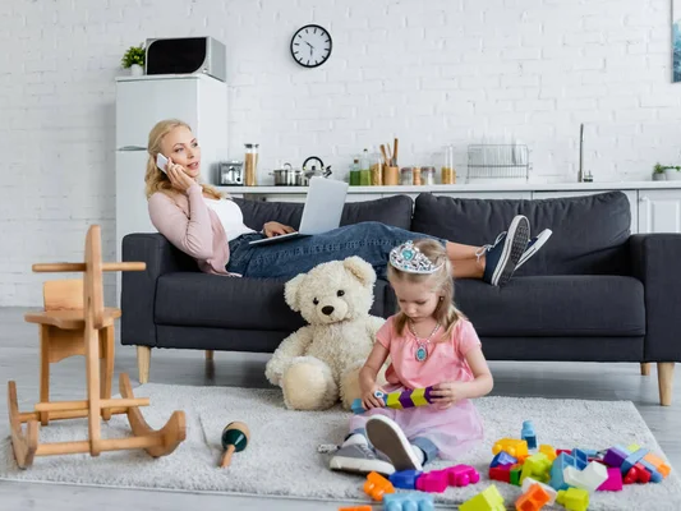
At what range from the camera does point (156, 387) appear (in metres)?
2.76

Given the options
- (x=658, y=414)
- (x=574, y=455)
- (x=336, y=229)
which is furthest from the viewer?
(x=336, y=229)

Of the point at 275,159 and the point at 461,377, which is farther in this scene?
the point at 275,159

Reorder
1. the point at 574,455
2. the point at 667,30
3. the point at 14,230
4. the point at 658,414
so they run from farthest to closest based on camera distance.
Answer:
the point at 14,230
the point at 667,30
the point at 658,414
the point at 574,455

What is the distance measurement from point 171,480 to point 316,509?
1.13ft

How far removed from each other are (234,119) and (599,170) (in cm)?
248

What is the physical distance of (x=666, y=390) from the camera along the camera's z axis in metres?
2.57

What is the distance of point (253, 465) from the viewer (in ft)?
5.98

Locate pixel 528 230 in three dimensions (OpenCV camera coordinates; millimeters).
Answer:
(612, -81, 2591)

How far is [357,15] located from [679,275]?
3.38 m

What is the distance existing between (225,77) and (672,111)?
9.66 feet

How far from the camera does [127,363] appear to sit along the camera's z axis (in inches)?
132

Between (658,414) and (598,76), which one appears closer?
(658,414)

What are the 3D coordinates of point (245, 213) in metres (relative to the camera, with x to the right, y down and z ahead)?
(-0.42, -0.18, 3.54)

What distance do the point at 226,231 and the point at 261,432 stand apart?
1.19m

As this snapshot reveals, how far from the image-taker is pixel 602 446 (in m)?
2.02

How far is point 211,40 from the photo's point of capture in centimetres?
518

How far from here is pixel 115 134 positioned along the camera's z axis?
5590mm

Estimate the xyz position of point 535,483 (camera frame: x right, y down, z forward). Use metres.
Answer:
(0.38, 0.44, 1.54)

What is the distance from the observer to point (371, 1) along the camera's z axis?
5.30m

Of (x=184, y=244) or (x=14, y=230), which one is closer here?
(x=184, y=244)

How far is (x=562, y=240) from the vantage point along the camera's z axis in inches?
124

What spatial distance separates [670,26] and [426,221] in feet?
8.82
